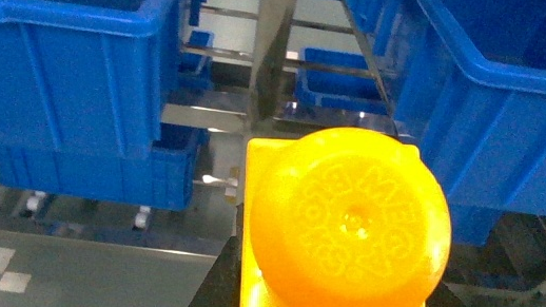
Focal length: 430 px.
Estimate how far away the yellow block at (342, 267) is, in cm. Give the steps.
Actual span: about 3.1 cm
Edges: (241, 261), (443, 273)
Span in the image = sqrt((443 - 241)^2 + (273 - 261)^2) = 202 px
Distance = focal length * actual span / span in the image = 430 * 3.1 / 202 = 6.6 cm
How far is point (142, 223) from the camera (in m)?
0.917
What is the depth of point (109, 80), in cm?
37.6
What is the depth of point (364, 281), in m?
0.064
